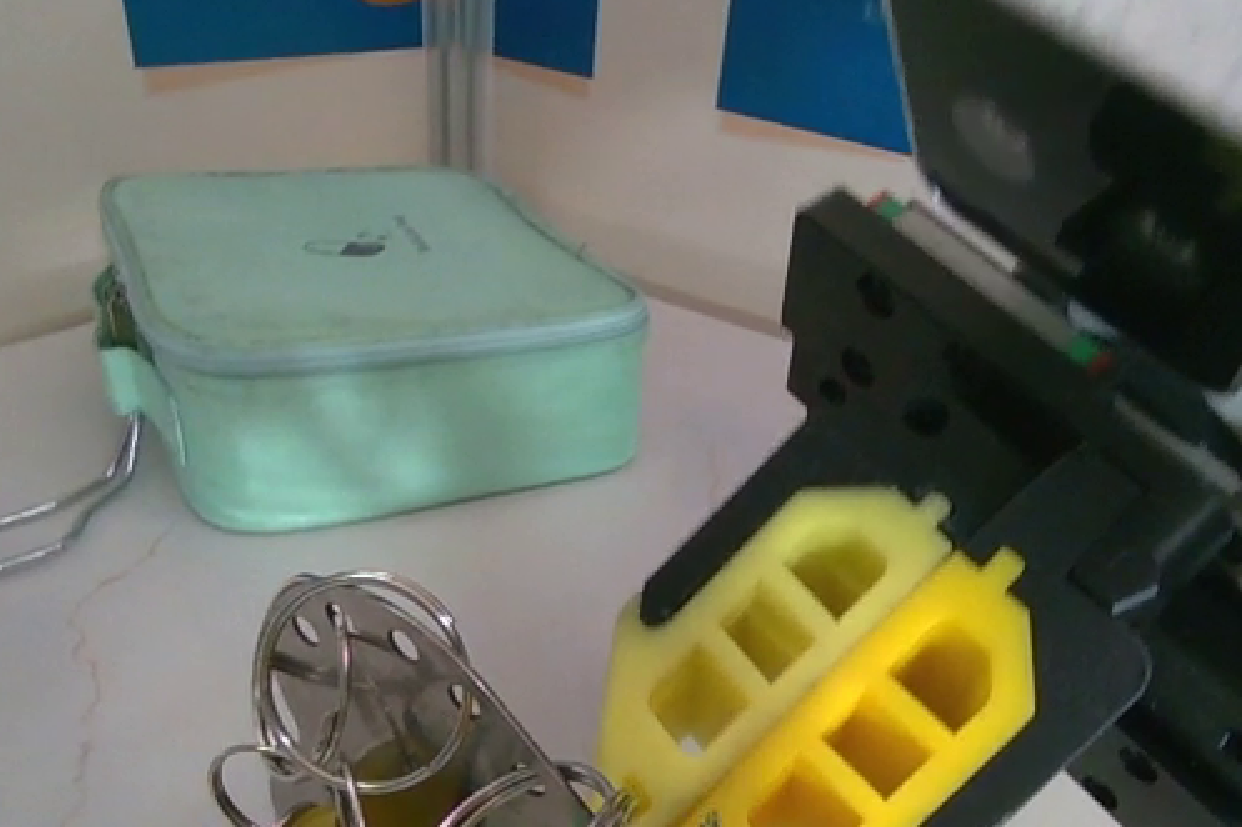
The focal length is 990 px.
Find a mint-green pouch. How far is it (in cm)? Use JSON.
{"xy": [348, 346], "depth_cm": 39.9}
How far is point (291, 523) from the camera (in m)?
0.43
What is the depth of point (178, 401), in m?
0.40
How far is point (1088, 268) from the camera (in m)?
0.10
